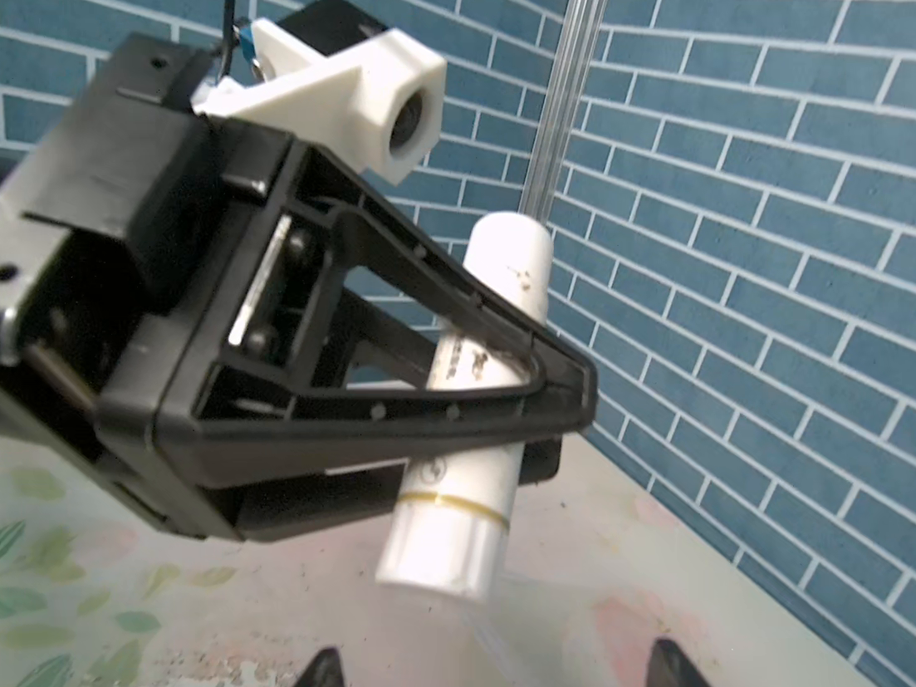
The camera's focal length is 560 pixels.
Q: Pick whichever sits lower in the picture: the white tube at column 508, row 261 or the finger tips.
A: the finger tips
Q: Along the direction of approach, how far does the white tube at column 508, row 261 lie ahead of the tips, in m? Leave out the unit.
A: 0.074
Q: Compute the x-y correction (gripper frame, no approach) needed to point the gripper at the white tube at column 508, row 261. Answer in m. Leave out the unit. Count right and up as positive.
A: [0.007, 0.043]
